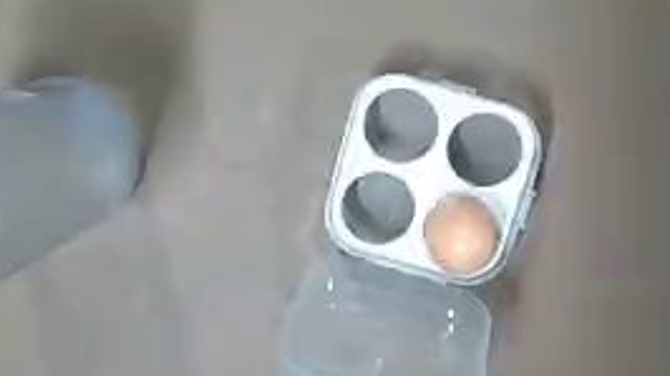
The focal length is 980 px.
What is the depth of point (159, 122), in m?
0.564
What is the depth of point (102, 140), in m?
0.523
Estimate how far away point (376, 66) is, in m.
0.546
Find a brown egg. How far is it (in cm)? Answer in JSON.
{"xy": [462, 233], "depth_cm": 51.4}
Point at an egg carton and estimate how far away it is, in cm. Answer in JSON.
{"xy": [424, 140], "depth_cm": 53.5}
